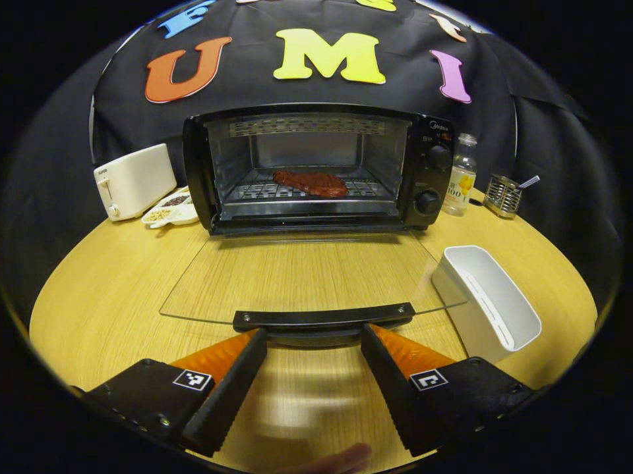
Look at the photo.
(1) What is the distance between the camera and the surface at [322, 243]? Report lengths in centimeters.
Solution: 28.3 cm
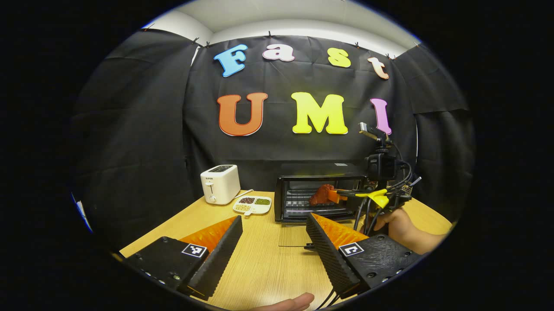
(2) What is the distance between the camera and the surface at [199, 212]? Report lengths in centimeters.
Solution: 45.0 cm
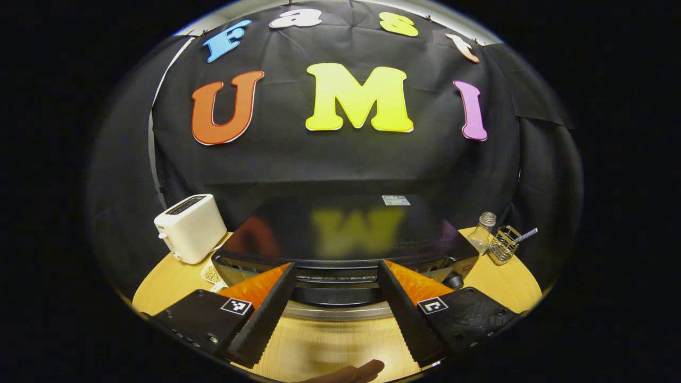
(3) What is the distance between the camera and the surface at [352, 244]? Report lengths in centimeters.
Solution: 17.8 cm
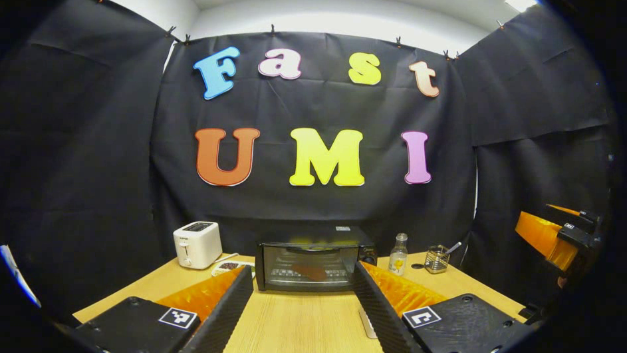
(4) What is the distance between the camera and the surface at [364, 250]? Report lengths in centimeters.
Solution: 52.8 cm
